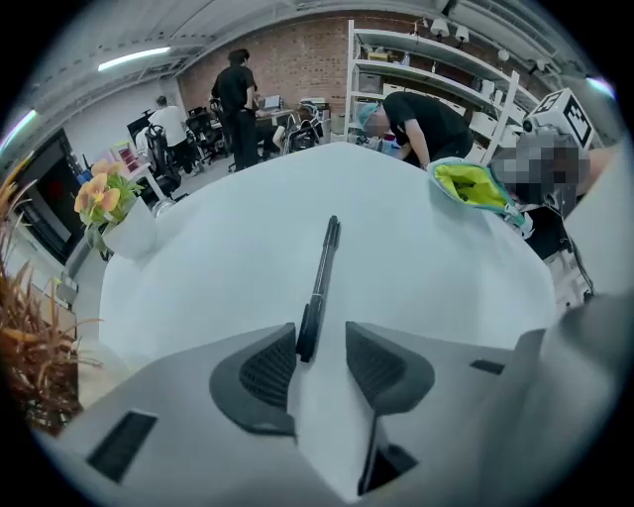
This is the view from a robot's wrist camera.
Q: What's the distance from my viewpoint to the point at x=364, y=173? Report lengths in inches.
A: The point at x=364, y=173 appears at a camera distance of 10.4in.
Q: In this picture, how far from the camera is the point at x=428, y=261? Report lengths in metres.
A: The estimated depth of the point at x=428, y=261 from the camera is 0.142m.
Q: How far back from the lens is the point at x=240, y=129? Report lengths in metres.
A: Relative to the camera, the point at x=240, y=129 sits at a depth of 1.284m.
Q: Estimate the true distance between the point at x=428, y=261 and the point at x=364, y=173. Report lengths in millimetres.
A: Straight-line distance, the point at x=428, y=261 to the point at x=364, y=173: 208mm.
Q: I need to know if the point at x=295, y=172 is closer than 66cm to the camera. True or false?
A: True.
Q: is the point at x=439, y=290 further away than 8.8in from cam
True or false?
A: False.
